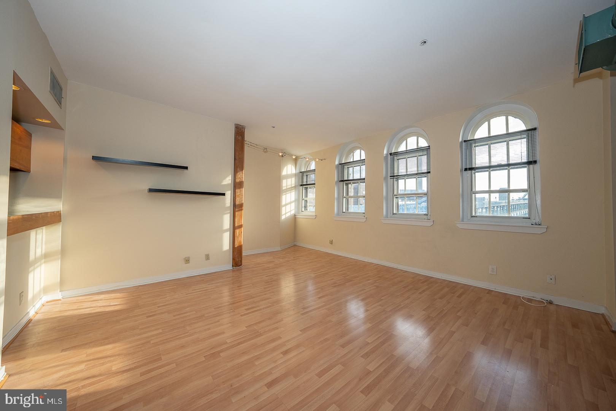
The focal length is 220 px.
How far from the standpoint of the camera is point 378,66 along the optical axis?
266 cm

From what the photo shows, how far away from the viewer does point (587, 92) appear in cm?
279

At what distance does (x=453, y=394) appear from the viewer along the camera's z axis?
1.51 metres

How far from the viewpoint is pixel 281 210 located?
670 centimetres

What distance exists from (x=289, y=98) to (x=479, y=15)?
235cm

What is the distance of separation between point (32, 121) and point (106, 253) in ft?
6.04

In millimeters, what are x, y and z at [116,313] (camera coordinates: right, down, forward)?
(-2236, 1259, 2594)

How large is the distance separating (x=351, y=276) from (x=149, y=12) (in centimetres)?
428

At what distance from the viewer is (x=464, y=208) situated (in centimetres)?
391

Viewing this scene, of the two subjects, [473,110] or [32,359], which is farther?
[473,110]

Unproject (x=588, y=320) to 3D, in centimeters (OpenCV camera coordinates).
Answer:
(317, 131, 251)

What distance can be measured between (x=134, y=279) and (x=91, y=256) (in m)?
0.65

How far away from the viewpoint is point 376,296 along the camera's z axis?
3.17 m

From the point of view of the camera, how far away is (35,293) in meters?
2.63

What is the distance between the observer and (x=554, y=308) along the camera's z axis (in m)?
2.83

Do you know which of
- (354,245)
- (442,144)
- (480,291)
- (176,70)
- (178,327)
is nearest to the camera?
(178,327)

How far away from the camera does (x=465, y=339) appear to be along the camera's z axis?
2.14 metres

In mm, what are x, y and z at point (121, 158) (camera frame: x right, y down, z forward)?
(-2871, -724, 3426)

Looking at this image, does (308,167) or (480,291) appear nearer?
(480,291)

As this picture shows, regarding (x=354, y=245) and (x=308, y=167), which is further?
(x=308, y=167)

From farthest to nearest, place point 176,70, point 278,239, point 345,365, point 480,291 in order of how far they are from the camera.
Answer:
1. point 278,239
2. point 480,291
3. point 176,70
4. point 345,365

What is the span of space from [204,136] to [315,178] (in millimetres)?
3275

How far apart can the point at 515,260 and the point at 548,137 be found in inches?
70.7
